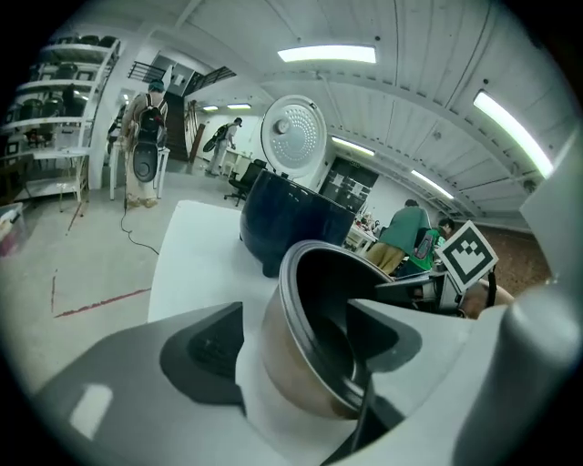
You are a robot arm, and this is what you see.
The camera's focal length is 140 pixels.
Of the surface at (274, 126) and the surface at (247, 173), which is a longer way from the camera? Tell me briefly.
The surface at (247, 173).
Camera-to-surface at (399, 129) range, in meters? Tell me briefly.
Around 1.93 meters.
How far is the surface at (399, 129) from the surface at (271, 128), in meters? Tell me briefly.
Around 3.25 meters.
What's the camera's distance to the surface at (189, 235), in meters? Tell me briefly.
Roughly 0.30 meters.
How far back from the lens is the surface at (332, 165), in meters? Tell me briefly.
5.11 meters, roughly.
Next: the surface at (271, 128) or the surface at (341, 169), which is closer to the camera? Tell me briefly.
The nearer one is the surface at (271, 128).
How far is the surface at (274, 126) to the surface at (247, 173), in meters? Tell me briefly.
approx 3.09 meters
